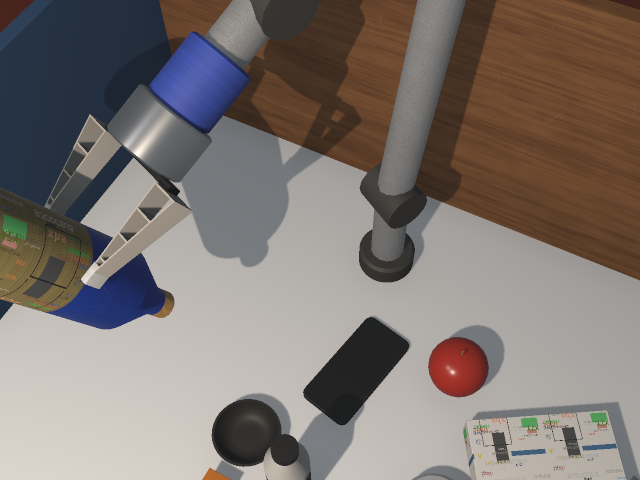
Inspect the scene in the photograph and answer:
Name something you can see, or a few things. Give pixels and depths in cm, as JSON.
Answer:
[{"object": "phone", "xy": [355, 370], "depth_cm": 103.8}]

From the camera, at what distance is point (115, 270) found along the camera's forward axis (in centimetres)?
70.4

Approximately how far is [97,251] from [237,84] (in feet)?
0.645

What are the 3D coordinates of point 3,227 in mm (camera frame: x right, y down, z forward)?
(-250, -10, 628)

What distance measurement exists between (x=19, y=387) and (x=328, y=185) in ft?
1.707

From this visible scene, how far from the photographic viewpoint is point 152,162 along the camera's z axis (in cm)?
68.5

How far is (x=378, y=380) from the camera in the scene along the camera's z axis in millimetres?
1030

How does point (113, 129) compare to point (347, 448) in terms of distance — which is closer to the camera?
point (113, 129)

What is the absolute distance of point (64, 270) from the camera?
0.684 meters

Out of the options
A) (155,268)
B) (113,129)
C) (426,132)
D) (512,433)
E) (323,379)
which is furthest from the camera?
(155,268)

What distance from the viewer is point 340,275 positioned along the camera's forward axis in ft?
3.694

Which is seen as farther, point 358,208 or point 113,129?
point 358,208

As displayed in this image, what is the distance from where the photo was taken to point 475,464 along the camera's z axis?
942 mm

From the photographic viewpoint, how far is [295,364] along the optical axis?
1.052m

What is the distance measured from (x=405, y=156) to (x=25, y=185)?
494 mm

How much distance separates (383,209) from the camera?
3.219ft

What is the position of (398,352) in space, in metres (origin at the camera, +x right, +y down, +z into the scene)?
(0.104, 0.149, 1.051)

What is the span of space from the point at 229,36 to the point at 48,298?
276mm
